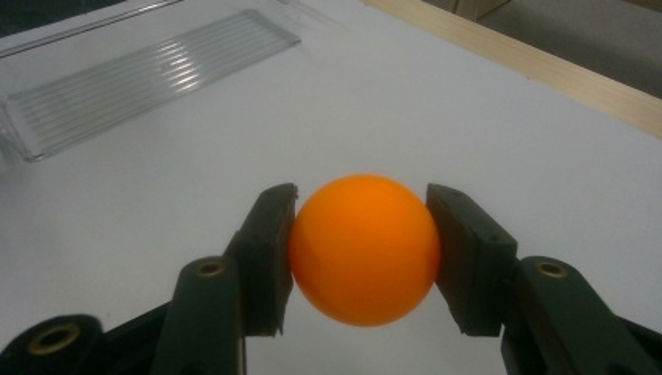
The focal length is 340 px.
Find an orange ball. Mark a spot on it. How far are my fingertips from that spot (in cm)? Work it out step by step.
Where the fingertips would meet: pixel (357, 207), depth ≈ 11.2 cm
Orange ball: pixel (364, 238), depth ≈ 7.5 cm
Forward = object depth - fingertip depth = 7.5 - 11.2 = -3.7 cm
Right of the fingertips ≈ -0.1 cm
Down from the fingertips ≈ 0.5 cm
Distance = sqrt(forward^2 + right^2 + down^2) = sqrt((-3.7)^2 + (-0.1)^2 + 0.5^2) = 3.7 cm
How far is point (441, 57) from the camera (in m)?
0.331
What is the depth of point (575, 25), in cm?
168.7
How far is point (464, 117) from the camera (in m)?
0.275
